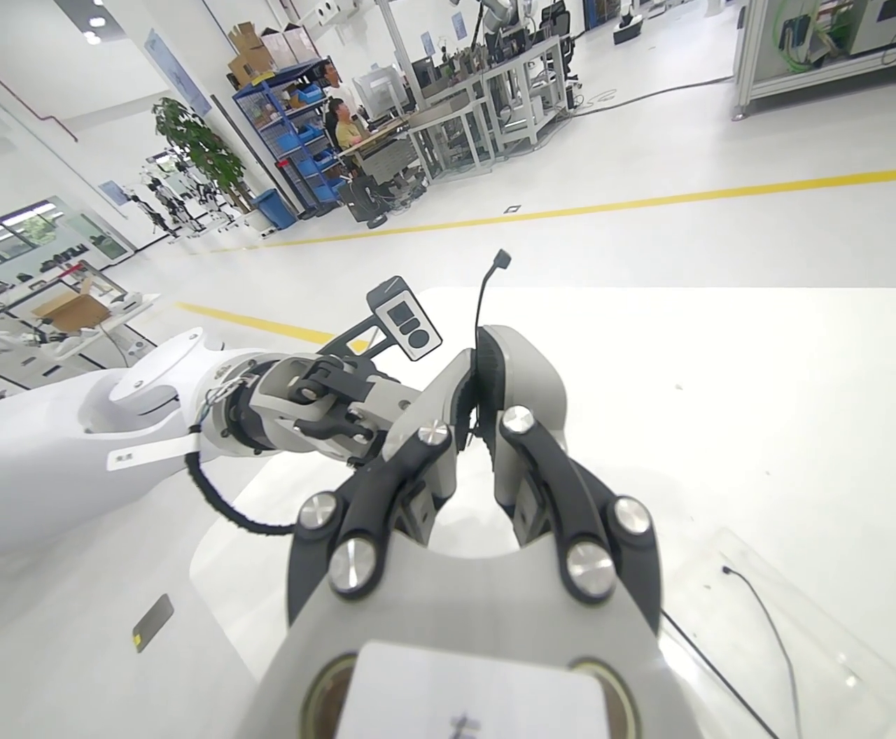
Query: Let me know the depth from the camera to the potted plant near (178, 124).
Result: 4.03 m, roughly.
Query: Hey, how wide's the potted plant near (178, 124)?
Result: Something like 0.52 m.
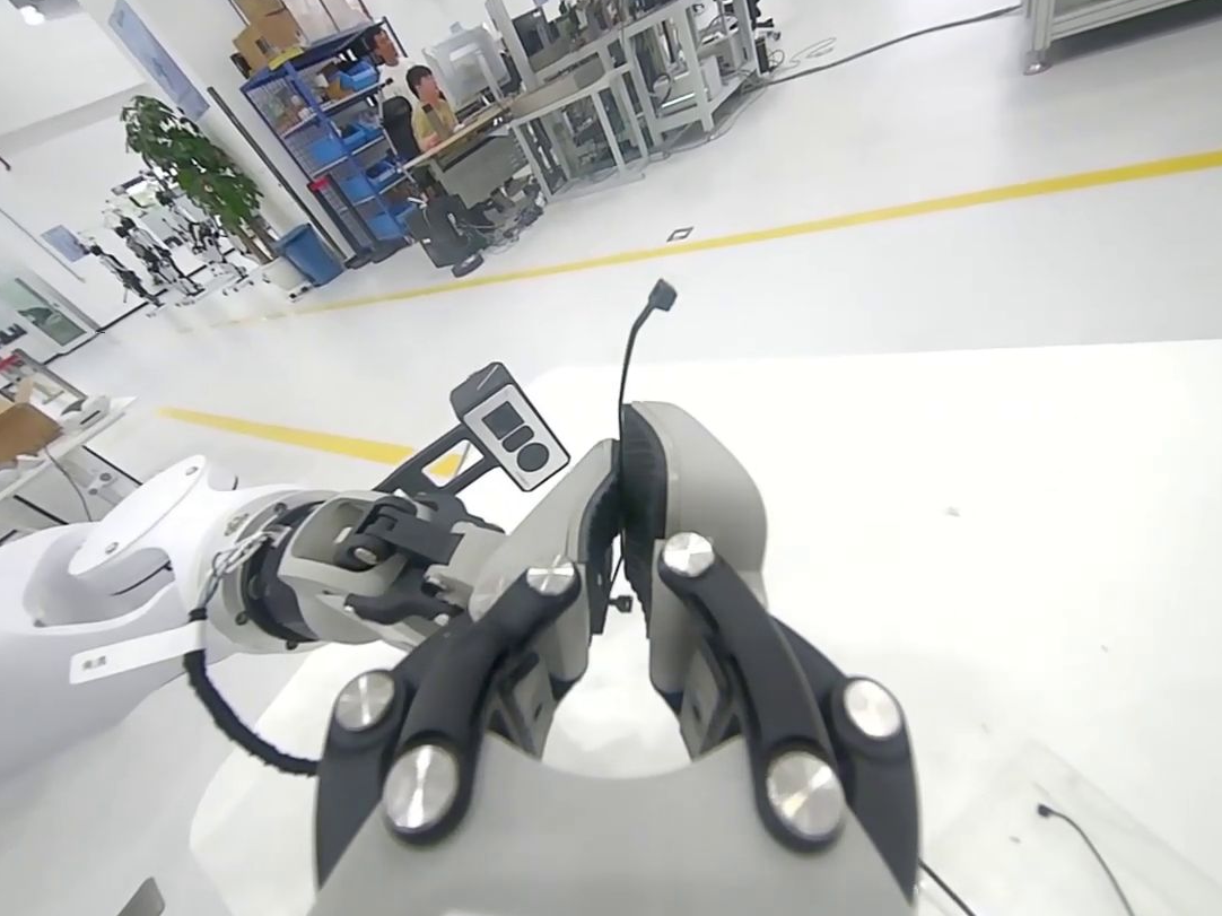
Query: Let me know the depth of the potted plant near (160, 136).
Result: 4.24 m, roughly.
